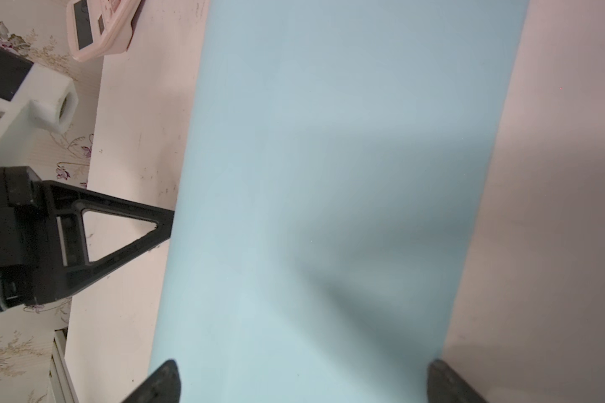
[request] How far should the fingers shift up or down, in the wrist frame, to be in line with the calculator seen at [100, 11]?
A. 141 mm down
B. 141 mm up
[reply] B
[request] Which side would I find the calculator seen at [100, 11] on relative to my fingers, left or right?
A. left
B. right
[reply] A
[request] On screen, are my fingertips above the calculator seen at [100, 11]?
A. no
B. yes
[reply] A
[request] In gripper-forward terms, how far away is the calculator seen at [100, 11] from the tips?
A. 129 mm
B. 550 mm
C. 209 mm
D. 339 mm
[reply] D
